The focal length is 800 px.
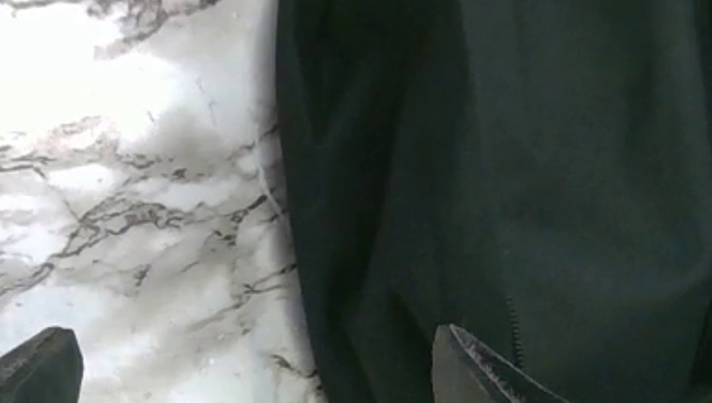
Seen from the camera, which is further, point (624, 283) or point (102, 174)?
point (624, 283)

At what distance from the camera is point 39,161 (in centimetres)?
23.3

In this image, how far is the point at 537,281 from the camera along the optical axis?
30.6cm

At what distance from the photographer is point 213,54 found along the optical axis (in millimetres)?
274

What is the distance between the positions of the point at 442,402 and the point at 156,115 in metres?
0.16

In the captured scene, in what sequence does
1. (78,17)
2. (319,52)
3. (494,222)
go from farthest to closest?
(319,52)
(78,17)
(494,222)

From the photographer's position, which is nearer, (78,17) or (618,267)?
(78,17)

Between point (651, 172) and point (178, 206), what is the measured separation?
0.624 ft

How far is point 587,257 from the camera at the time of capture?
319 millimetres

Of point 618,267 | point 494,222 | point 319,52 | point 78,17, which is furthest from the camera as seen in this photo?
point 618,267

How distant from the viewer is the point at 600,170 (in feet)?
1.06

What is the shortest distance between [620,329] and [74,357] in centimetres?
24.5

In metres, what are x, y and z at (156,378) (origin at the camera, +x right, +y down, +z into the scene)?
(-0.065, 0.058, 0.254)

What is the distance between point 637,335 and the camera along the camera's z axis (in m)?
0.33

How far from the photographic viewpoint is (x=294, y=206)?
272 mm

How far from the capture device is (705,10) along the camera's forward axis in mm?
355

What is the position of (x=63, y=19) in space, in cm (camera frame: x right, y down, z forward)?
(-8.9, -5.5, 24.0)

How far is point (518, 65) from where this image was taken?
1.020 feet

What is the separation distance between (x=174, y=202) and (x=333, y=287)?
60 mm

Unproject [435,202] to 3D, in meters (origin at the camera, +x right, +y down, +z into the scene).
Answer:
(0.022, 0.001, 0.229)

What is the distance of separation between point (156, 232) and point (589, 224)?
16.8cm

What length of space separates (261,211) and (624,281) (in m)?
0.15

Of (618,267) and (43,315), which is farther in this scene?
(618,267)
